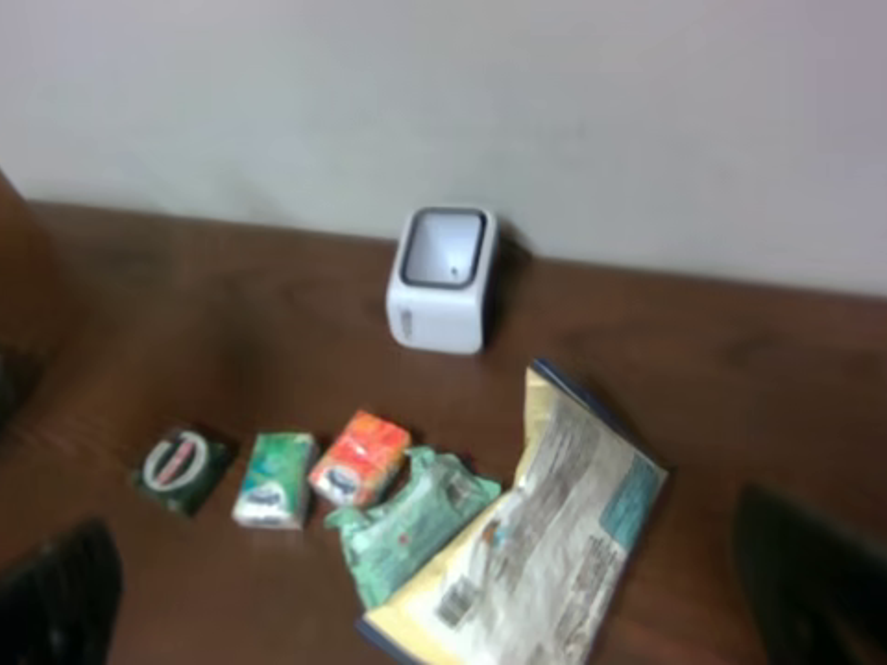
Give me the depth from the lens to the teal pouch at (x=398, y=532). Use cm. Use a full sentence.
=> The teal pouch at (x=398, y=532) lies at roughly 41.0 centimeters from the camera.
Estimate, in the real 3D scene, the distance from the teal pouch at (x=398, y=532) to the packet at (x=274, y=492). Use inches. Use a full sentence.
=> The distance from the teal pouch at (x=398, y=532) to the packet at (x=274, y=492) is 4.3 inches.
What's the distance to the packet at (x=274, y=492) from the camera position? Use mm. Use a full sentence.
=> Seen from the camera, the packet at (x=274, y=492) lies at a depth of 463 millimeters.
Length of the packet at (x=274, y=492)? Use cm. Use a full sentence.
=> Taking its longest dimension, the packet at (x=274, y=492) measures about 7.6 centimeters.
